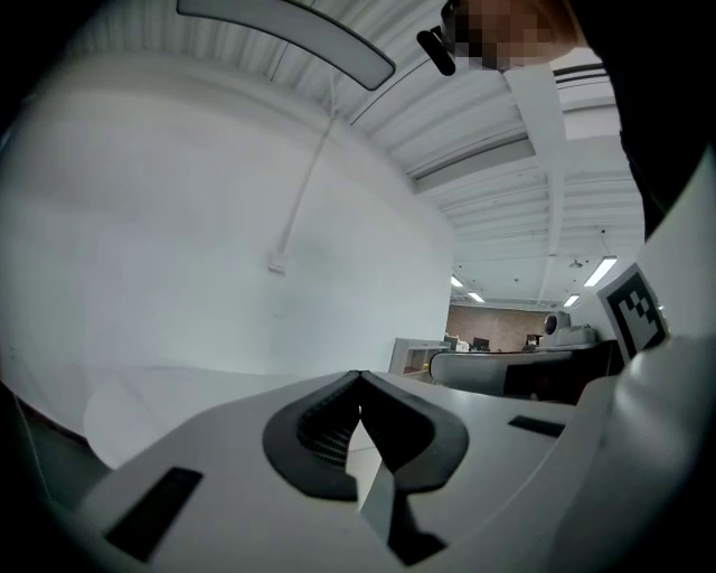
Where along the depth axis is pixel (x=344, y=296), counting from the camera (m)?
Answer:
1.059m or so.
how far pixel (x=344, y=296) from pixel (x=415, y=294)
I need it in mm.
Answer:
Roughly 777mm.
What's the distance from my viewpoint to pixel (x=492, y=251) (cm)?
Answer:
Close to 214.9cm.
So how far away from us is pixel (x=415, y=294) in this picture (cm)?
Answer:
Looks like 152.8cm.
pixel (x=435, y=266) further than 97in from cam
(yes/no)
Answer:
no
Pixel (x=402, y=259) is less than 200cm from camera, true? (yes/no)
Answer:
yes
